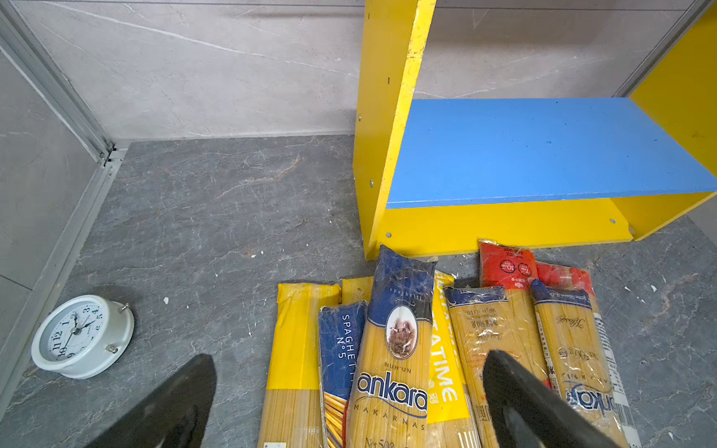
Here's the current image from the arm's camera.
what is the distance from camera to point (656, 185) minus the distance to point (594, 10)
Around -12.7 centimetres, I think.

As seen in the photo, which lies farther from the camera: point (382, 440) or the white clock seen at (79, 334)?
The white clock seen at (79, 334) sits farther back.

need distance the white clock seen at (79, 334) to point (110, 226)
Around 18.5 centimetres, point to point.

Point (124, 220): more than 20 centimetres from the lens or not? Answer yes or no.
yes

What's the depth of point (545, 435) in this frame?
It's about 7.1 centimetres away.

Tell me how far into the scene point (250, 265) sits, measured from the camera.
Approximately 43.4 centimetres.

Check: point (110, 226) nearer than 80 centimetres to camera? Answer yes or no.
yes

